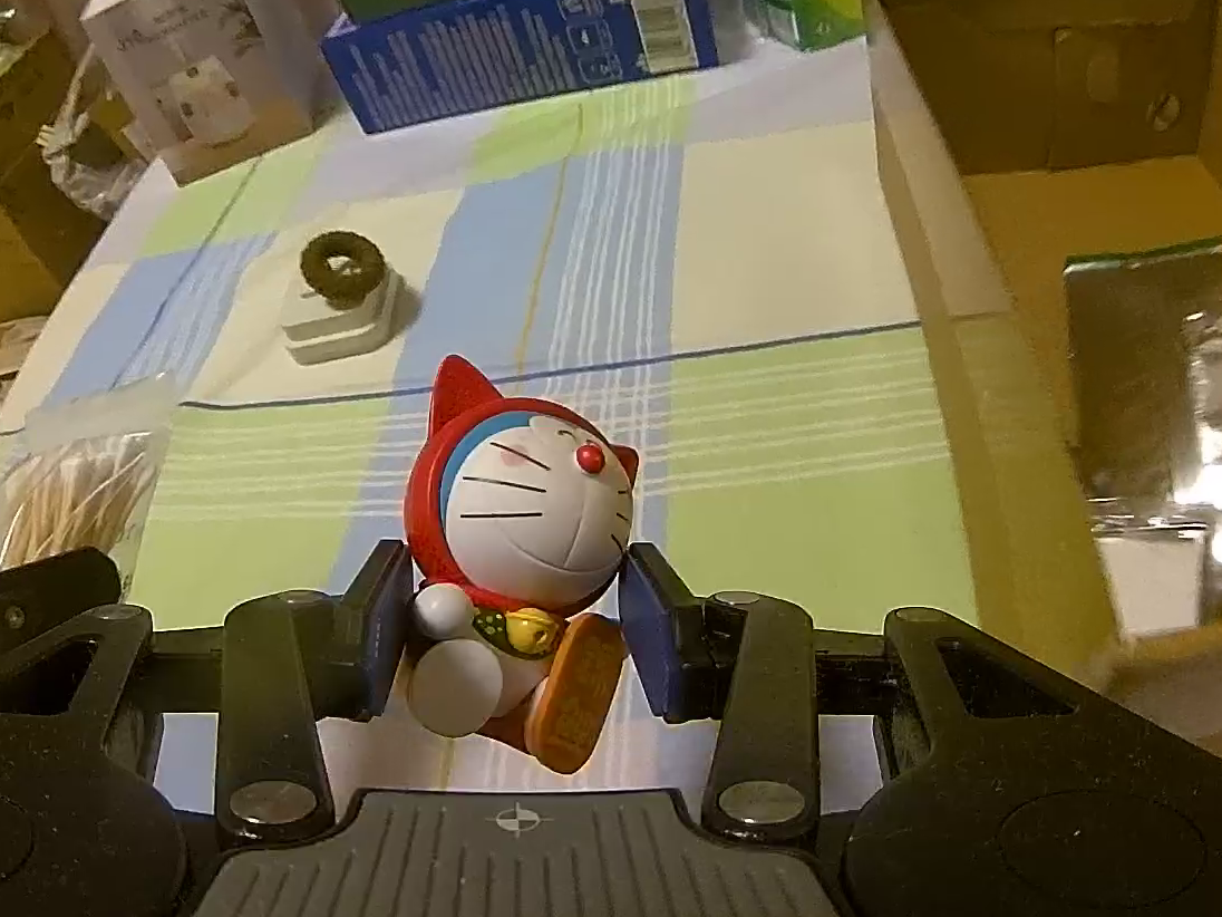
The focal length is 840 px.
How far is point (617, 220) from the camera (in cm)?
46.8
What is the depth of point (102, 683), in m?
0.072
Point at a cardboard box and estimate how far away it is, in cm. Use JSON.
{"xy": [1060, 106], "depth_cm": 35.3}
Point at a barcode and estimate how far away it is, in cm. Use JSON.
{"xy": [658, 0], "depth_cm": 51.6}
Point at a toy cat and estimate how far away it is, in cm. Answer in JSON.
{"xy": [521, 504], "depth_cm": 12.9}
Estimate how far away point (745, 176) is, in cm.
46.0
